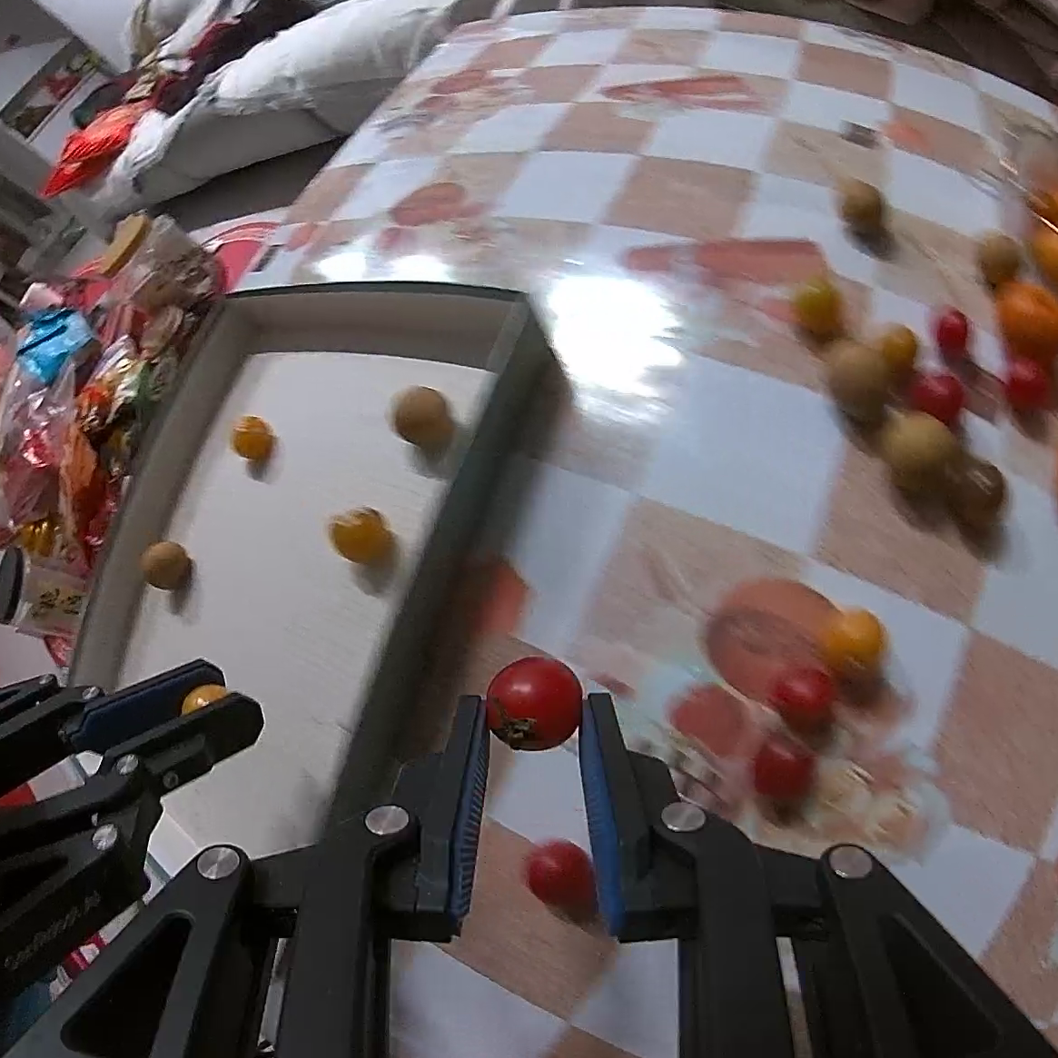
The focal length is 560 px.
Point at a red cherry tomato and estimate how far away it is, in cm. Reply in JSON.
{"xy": [536, 697], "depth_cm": 11.3}
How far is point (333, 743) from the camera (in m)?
0.21
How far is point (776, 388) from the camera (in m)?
0.19
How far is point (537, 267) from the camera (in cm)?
23.6
